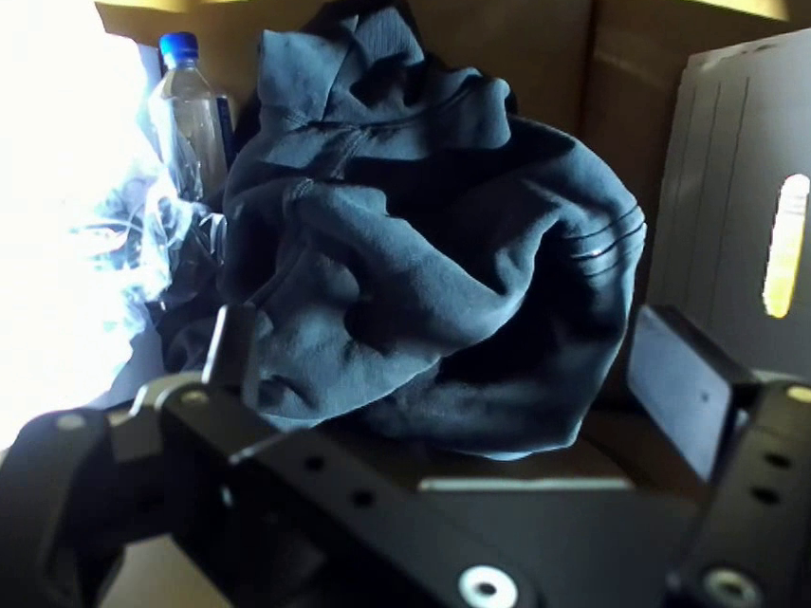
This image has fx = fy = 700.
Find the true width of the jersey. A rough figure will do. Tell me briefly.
I'd say 12 in.

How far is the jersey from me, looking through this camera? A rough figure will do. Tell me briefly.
Looks like 19 in.

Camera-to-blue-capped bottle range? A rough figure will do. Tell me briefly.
Looks like 24 in.

